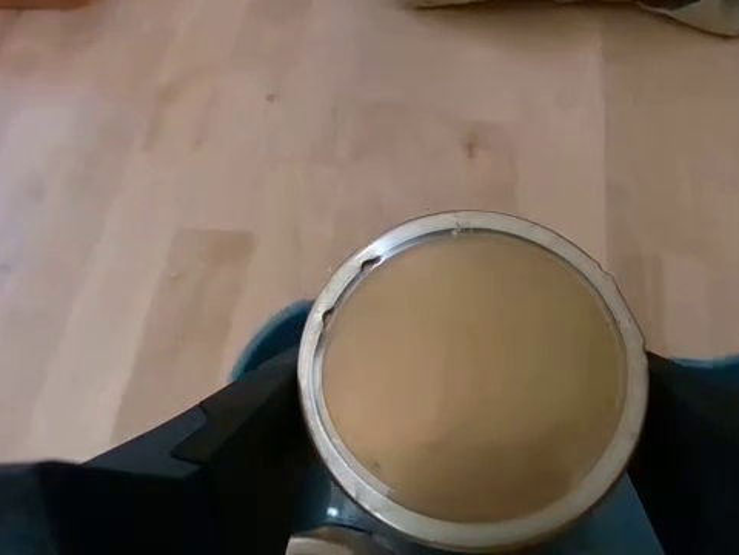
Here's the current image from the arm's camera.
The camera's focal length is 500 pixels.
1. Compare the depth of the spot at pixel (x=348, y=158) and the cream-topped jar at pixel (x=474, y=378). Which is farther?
The spot at pixel (x=348, y=158)
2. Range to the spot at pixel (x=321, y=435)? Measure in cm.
About 8.3 centimeters
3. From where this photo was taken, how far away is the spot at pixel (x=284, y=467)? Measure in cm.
About 8.5 centimeters
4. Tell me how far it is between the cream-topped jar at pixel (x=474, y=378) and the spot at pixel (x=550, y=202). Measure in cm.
About 20.1 centimeters
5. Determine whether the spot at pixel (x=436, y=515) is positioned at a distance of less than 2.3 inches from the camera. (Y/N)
N
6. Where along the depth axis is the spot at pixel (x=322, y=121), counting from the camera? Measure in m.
About 0.304 meters
